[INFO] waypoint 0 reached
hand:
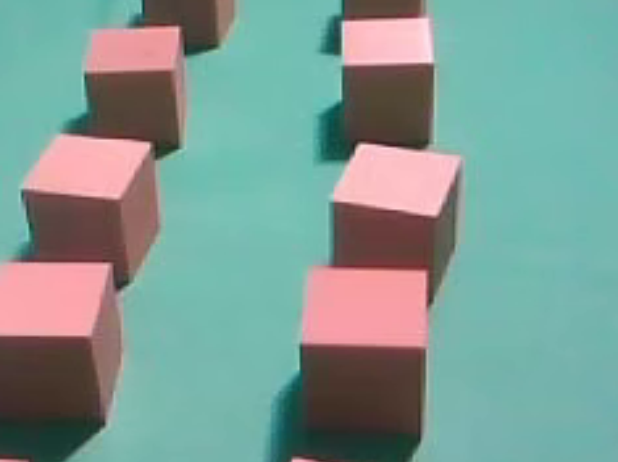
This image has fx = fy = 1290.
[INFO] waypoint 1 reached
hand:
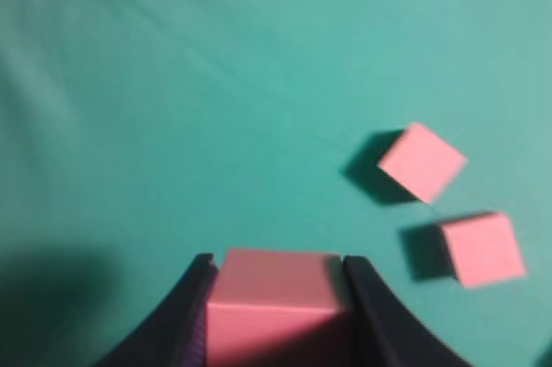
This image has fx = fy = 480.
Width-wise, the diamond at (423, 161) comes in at 3.2 centimeters.
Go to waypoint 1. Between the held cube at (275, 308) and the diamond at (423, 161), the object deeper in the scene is the diamond.
